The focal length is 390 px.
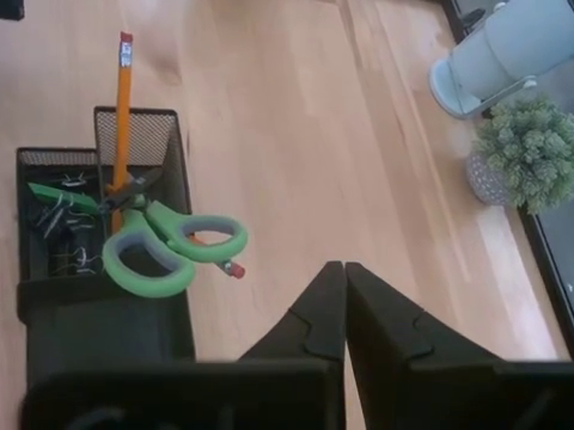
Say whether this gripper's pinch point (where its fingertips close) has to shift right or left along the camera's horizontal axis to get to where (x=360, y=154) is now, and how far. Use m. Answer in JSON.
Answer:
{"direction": "right", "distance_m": 0.074}

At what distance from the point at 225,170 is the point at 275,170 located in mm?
55

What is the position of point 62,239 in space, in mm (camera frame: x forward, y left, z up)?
(305, 170, -19)

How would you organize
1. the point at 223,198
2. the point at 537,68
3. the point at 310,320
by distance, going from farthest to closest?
the point at 537,68
the point at 223,198
the point at 310,320

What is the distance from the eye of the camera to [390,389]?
2.64 inches

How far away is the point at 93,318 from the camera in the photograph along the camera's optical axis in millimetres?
307

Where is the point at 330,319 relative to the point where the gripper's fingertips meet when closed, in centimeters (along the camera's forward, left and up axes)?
(-4.1, 1.0, 0.0)

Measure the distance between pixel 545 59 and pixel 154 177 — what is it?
0.483 metres

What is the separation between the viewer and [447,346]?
5.8cm

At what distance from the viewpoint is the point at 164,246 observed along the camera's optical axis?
8.72 inches

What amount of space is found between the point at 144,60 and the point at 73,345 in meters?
0.277

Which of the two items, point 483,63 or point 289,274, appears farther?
point 483,63

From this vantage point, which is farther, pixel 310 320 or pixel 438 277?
pixel 438 277

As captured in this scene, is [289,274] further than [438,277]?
No

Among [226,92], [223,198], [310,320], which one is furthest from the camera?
[226,92]

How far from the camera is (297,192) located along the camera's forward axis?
1.389 ft

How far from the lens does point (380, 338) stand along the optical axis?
0.070 metres

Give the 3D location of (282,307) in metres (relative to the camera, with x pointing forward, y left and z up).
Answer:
(0.375, 0.003, -0.090)

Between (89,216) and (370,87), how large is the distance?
0.383 meters

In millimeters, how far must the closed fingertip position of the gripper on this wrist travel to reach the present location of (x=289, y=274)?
284

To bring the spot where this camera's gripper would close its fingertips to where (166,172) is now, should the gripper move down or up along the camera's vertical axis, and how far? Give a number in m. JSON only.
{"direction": "up", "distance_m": 0.053}

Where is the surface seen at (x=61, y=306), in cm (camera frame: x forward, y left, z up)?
(29.9, 16.8, -6.8)

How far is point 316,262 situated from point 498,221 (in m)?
0.310

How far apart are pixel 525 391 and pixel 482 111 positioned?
620 mm

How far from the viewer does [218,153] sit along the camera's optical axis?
1.320ft

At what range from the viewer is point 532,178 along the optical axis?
44.5cm

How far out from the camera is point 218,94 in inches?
16.68
